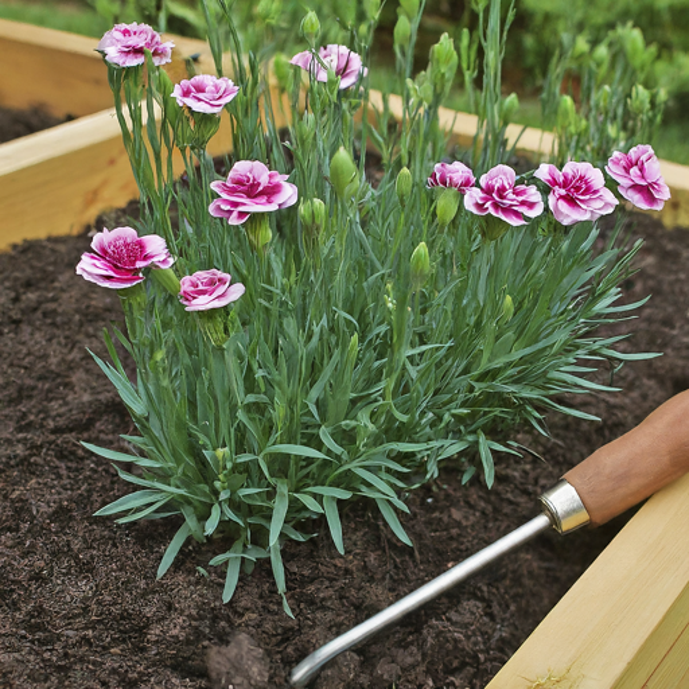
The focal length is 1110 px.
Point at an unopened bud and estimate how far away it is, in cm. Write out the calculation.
Location: (343, 174)
Opposite edges: (341, 147), (346, 197)
Size in the image = √((346 − 341)² + (197 − 147)²) = 50 px
True size ≈ 2.4 cm
Depth = focal length × true size / size in the image = 1110 × 2.4 / 50 = 53.3 cm
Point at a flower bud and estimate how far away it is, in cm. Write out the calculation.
Location: (443, 65)
Opposite edges: (440, 96), (446, 34)
Size in the image = √((446 − 440)² + (96 − 34)²) = 62 px
True size ≈ 3.7 cm
Depth = focal length × true size / size in the image = 1110 × 3.7 / 62 = 66.2 cm
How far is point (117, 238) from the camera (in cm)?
50.5
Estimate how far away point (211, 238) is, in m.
0.625
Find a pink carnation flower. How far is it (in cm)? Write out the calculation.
Location: (123, 257)
Opposite edges: (77, 268), (166, 248)
Size in the image = √((166 − 77)² + (268 − 248)²) = 91 px
True size ≈ 4.1 cm
Depth = focal length × true size / size in the image = 1110 × 4.1 / 91 = 50.0 cm
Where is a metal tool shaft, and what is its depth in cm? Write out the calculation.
Location: (416, 600)
Opposite edges: (289, 678), (548, 520)
Size in the image = √((548 − 289)² + (678 − 520)²) = 303 px
True size ≈ 16.1 cm
Depth = focal length × true size / size in the image = 1110 × 16.1 / 303 = 59.0 cm
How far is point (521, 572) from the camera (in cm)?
65.6
